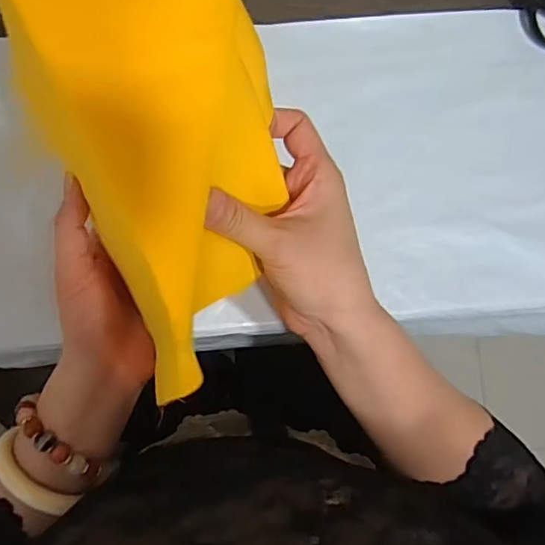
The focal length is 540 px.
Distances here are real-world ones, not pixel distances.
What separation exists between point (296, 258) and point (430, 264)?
21.2 centimetres

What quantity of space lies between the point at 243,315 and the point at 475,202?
0.751 feet

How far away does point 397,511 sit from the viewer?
0.969 feet

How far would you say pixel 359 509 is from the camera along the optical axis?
0.294 meters

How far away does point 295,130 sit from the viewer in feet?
1.031

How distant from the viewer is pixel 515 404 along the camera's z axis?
3.916ft

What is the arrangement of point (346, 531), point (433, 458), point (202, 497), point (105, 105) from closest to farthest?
point (105, 105) → point (346, 531) → point (202, 497) → point (433, 458)

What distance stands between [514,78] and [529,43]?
35 millimetres

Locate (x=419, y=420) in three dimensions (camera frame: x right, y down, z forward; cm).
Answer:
(9.2, 9.3, 35.1)

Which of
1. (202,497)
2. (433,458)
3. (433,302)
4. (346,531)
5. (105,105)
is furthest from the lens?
(433,302)

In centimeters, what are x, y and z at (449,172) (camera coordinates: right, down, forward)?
(15.2, -8.7, 47.6)

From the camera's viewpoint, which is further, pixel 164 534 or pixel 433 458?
pixel 433 458

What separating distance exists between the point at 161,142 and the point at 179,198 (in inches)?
0.95

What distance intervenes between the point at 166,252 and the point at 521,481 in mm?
300

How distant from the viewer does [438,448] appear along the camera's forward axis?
358 millimetres

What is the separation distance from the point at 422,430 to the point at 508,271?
191mm

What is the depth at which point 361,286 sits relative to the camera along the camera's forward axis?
311 mm

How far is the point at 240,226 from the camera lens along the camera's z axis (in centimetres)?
28.2

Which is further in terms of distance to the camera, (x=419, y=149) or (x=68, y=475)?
(x=419, y=149)

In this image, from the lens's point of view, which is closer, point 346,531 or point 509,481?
point 346,531

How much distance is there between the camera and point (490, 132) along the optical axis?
489 millimetres

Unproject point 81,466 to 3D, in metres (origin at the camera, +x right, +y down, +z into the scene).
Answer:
(-0.121, 0.122, 0.336)

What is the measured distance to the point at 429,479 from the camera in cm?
37.2
